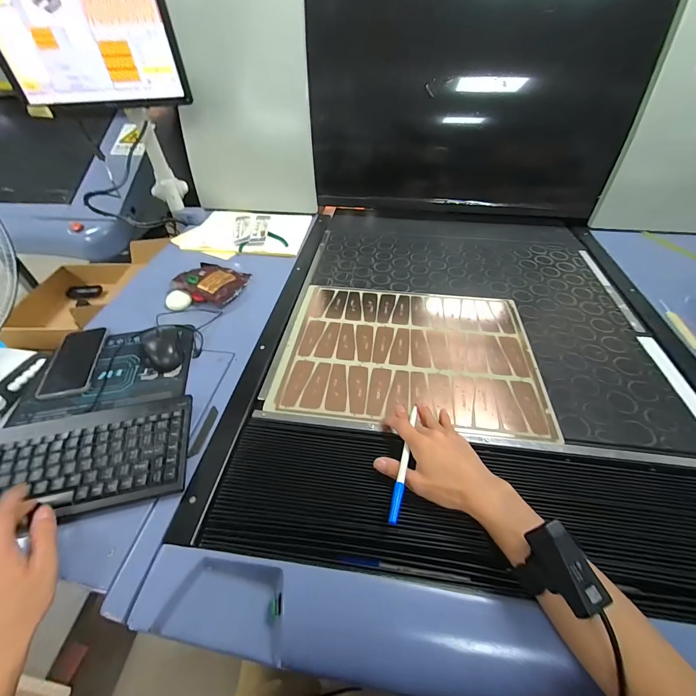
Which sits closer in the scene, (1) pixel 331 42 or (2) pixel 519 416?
(2) pixel 519 416

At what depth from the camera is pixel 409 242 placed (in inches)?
35.51

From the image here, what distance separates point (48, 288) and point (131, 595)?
1301 millimetres

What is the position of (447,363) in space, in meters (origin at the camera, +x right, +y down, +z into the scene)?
(0.178, 0.028, 0.595)

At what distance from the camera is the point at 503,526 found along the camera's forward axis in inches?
13.78

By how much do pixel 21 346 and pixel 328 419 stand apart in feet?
3.78

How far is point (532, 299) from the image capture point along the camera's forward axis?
2.400 feet

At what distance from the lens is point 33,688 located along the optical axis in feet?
1.55

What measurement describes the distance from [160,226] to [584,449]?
69.25 inches

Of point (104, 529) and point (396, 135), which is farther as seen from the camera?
point (396, 135)

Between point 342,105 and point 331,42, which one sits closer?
point 331,42

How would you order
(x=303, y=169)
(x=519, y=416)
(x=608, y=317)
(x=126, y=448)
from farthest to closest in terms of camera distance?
(x=303, y=169)
(x=608, y=317)
(x=519, y=416)
(x=126, y=448)

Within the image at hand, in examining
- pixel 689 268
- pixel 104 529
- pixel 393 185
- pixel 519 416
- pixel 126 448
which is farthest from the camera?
pixel 393 185

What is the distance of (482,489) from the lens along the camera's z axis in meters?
0.37

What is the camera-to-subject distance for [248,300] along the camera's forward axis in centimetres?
74.2

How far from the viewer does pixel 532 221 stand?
1077mm

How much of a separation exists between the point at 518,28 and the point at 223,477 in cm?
148.9

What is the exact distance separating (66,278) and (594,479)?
1.70 meters

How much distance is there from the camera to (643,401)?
54.3 centimetres

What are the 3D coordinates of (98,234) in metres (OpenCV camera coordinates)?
(-1.080, -0.493, 1.440)

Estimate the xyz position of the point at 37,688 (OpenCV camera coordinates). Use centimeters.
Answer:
(-44.5, 48.7, 47.5)

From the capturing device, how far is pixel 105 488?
41.4 centimetres

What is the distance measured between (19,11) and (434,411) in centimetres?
113.5
